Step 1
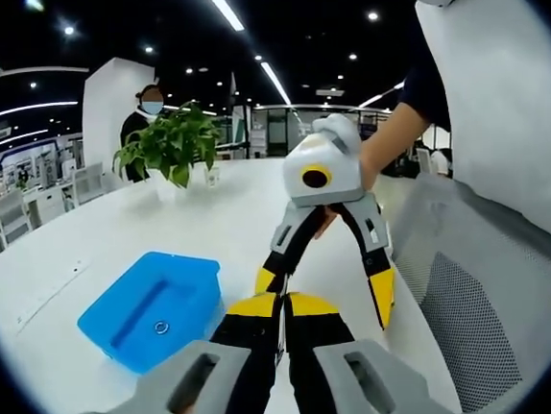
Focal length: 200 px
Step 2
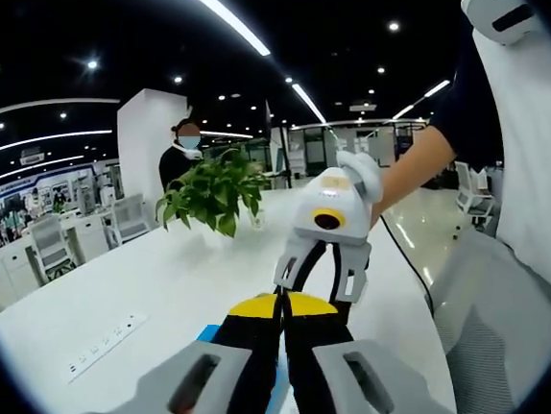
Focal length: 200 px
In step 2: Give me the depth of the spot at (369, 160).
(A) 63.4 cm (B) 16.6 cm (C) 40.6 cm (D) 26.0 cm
(B) 16.6 cm
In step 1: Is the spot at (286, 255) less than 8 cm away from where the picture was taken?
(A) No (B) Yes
(A) No
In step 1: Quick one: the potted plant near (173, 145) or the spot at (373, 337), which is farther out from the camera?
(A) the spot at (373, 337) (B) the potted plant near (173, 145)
(B) the potted plant near (173, 145)
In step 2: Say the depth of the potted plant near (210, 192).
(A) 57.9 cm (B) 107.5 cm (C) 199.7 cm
(A) 57.9 cm
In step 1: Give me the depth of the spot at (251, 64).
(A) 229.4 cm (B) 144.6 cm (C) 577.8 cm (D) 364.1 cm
(D) 364.1 cm
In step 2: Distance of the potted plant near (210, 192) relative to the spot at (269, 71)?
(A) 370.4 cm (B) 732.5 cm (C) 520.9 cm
(A) 370.4 cm
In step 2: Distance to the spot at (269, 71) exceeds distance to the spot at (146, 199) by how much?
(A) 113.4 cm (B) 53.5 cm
(B) 53.5 cm
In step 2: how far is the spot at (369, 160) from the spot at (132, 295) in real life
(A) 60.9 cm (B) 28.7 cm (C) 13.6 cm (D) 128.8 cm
(A) 60.9 cm
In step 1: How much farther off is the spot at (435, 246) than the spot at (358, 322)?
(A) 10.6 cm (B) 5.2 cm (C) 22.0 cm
(B) 5.2 cm
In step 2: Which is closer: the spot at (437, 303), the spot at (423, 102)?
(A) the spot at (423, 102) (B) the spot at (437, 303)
(B) the spot at (437, 303)
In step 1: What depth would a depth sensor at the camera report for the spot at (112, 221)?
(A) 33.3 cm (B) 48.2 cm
(B) 48.2 cm
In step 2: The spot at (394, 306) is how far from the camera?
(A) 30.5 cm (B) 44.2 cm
(A) 30.5 cm
